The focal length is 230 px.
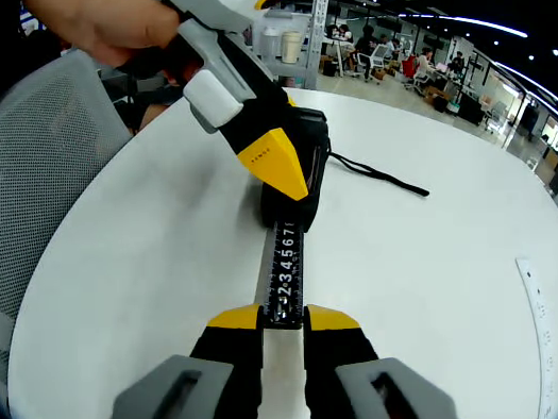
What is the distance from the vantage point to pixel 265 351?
0.412ft

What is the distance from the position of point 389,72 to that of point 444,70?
143.6cm

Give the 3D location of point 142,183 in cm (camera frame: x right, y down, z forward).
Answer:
(-15.6, -2.8, 22.3)

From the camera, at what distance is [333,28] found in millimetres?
3515

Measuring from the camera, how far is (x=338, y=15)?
146.07 inches

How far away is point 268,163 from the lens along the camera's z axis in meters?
0.135

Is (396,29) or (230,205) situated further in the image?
(396,29)

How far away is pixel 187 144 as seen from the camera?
282mm

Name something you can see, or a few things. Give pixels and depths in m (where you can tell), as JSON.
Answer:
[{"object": "case", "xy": [315, 134], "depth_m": 0.151}, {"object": "grey mesh chair", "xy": [17, 214]}]

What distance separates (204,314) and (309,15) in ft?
3.882

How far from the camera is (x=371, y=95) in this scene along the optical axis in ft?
10.012

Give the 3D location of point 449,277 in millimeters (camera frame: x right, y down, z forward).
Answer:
(163, 68, 164)

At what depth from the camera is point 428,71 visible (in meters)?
3.411

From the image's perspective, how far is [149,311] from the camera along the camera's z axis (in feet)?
0.436

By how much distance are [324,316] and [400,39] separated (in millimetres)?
6294

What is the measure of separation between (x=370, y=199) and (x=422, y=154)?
0.184m

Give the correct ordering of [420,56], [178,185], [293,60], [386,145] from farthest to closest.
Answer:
[420,56]
[293,60]
[386,145]
[178,185]

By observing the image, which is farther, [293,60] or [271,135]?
[293,60]
